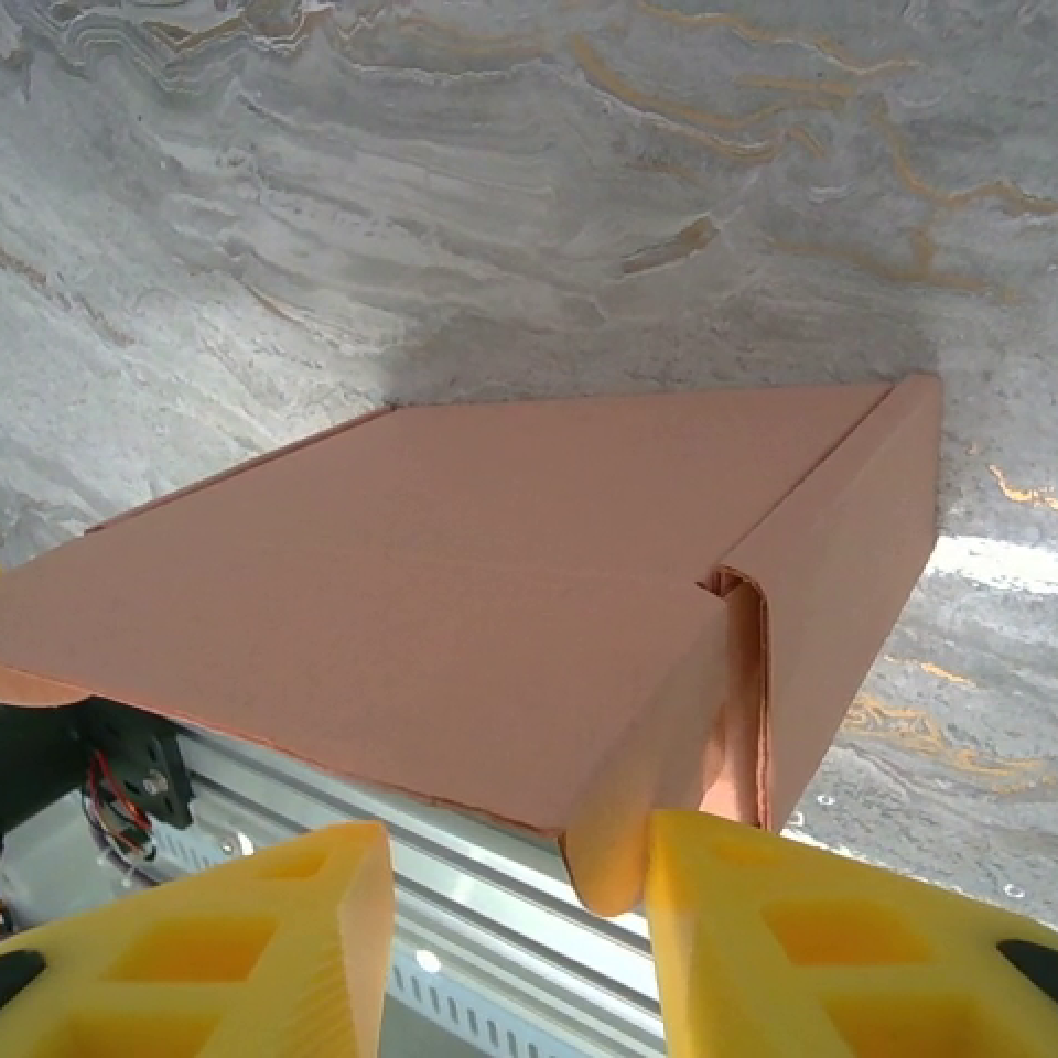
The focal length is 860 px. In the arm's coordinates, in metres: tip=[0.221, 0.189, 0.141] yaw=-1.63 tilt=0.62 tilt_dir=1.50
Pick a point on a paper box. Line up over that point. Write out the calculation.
Paper box: pixel (560, 618)
Going straight down, the gripper lands at: (855, 481)
Offset right in the picture ≈ -0.009 m
Offset up in the picture ≈ 0.015 m, after correcting for the viewing angle (in raw pixels, the point is below the landing spot)
Picture right, in the arm's axes = (cos(yaw), sin(yaw)) = (cos(-1.63), sin(-1.63)) = (-0.059, -0.998)
Picture up, in the arm's axes = (-sin(yaw), cos(yaw)) = (0.998, -0.059)
Move = offset right × picture right + offset up × picture up = -0.009 × (-0.059, -0.998) + 0.015 × (0.998, -0.059) = (0.016, 0.008) m
New position = tip + move = (0.221, 0.189) + (0.016, 0.008) = (0.237, 0.197) m
Distance to move = √(0.016² + 0.008²) = 0.018 m
Lined up before moving (within 0.02 m)? 0.018 < 0.02, so yes
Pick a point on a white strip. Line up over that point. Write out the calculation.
White strip: pixel (997, 563)
Going straight down, the gripper lands at: (855, 481)
Offset right in the picture ≈ 0.031 m
Offset up in the picture ≈ -0.012 m
Picture right, in the arm's axes = (cos(yaw), sin(yaw)) = (cos(-1.63), sin(-1.63)) = (-0.059, -0.998)
Picture up, in the arm's axes = (-sin(yaw), cos(yaw)) = (0.998, -0.059)
Move = offset right × picture right + offset up × picture up = 0.031 × (-0.059, -0.998) + (-0.012) × (0.998, -0.059) = (-0.014, -0.030) m
New position = tip + move = (0.221, 0.189) + (-0.014, -0.030) = (0.207, 0.159) m
Distance to move = √((-0.014)² + (-0.030)²) = 0.033 m
Lined up before moving (within 0.02 m)? 0.033 ≥ 0.02, so no
